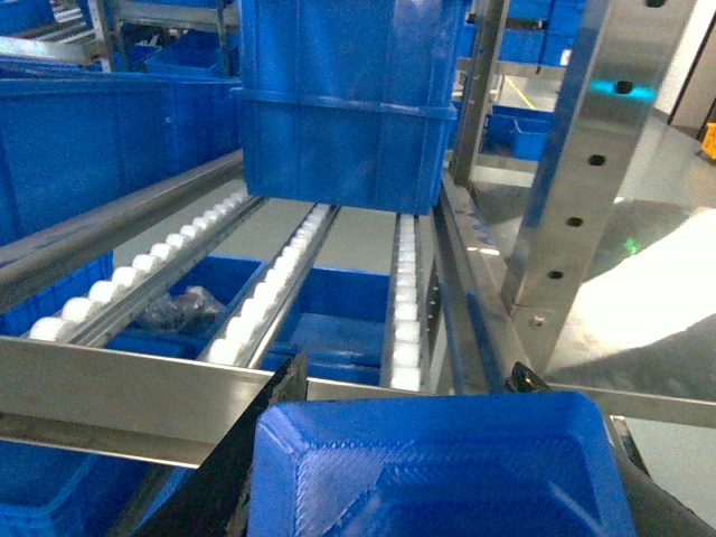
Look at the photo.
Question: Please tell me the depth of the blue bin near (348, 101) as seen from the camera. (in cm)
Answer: 66.7 cm.

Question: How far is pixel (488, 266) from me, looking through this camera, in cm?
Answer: 50.2 cm.

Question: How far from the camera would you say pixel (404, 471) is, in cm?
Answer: 5.7 cm.

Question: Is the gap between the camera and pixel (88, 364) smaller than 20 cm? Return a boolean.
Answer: False

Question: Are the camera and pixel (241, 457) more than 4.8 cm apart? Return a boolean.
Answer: True

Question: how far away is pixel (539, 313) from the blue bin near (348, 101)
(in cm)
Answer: 43.9 cm.

